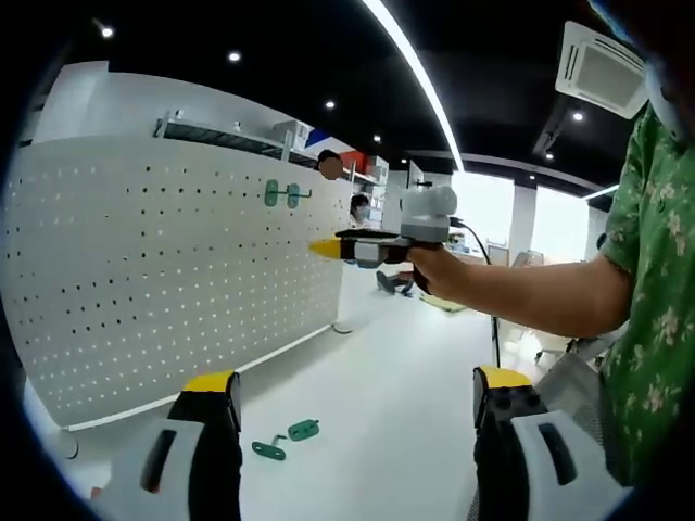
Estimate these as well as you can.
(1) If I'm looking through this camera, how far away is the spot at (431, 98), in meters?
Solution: It's 2.003 m away.
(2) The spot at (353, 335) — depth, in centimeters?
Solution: About 56.0 cm.
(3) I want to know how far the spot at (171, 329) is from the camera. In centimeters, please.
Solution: Estimated at 23.3 cm.
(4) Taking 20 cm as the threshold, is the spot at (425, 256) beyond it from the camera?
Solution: yes
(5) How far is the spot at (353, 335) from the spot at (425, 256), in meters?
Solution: About 0.346 m, straight-line.
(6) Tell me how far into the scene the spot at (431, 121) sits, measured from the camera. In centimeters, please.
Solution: I'd estimate 329.6 cm.
